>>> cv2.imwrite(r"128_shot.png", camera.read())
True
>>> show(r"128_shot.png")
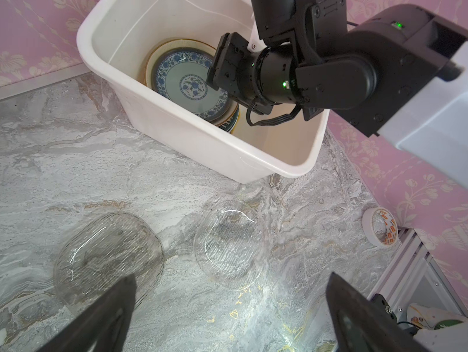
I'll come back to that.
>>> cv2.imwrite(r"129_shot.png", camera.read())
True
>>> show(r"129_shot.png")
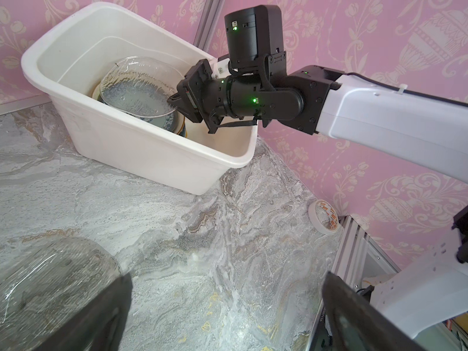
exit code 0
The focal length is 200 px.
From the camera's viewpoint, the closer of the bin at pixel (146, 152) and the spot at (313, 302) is the bin at pixel (146, 152).
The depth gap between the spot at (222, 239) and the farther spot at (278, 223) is 0.088 m.
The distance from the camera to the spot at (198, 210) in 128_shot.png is 0.390 m.
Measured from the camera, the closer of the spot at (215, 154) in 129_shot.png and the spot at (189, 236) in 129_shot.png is the spot at (215, 154) in 129_shot.png.
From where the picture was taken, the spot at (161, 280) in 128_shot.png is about 0.343 m away.
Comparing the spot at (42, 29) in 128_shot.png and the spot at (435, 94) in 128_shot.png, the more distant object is the spot at (42, 29) in 128_shot.png.
